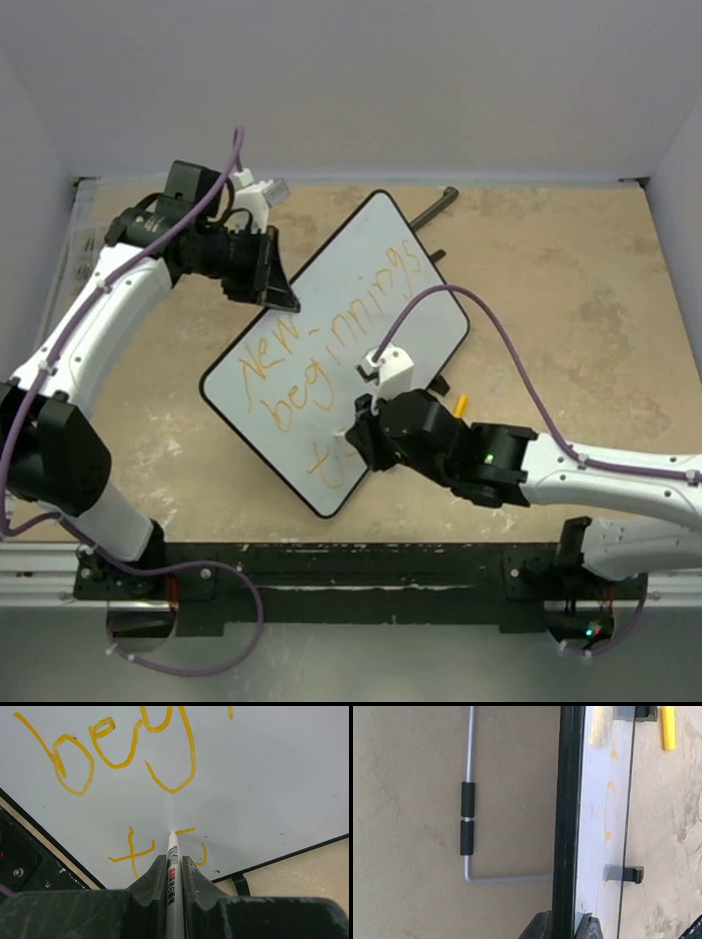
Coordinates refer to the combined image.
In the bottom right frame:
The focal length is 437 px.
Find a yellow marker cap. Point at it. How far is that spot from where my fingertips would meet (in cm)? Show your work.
Where the fingertips would meet: at (564, 924), depth ≈ 14.8 cm
Yellow marker cap: at (669, 727), depth ≈ 42.8 cm
Ahead = object depth − fingertip depth = 42.8 − 14.8 = 28.0 cm
Right of the fingertips ≈ 8.7 cm
Down from the fingertips ≈ -14.6 cm
Total distance = √(ahead² + right² + down²) = √(28.0² + 8.7² + (-14.6)²) = 32.8 cm
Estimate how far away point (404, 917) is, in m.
0.322
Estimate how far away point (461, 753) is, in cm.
32.5
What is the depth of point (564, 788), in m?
0.109
